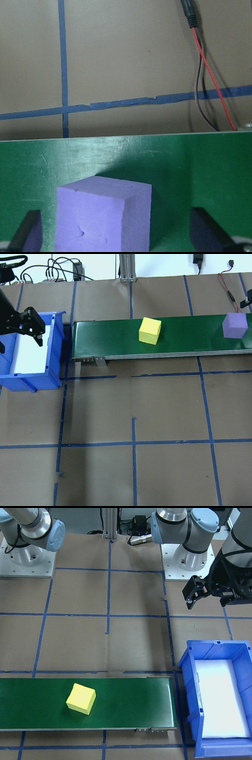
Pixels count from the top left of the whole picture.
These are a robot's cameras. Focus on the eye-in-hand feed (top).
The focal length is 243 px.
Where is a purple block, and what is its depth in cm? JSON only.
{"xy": [102, 221], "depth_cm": 16.5}
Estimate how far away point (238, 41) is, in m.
0.24
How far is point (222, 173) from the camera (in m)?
0.19
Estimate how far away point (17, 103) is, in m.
0.39
